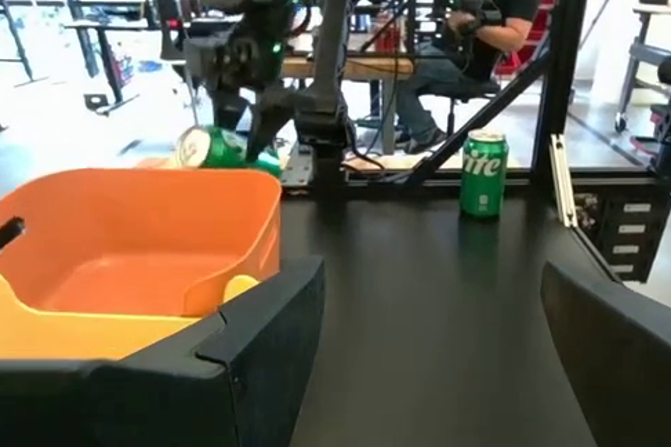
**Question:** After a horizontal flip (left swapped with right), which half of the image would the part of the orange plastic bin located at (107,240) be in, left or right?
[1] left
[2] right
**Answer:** 2

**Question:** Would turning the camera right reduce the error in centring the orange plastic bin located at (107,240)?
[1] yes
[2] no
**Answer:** 2

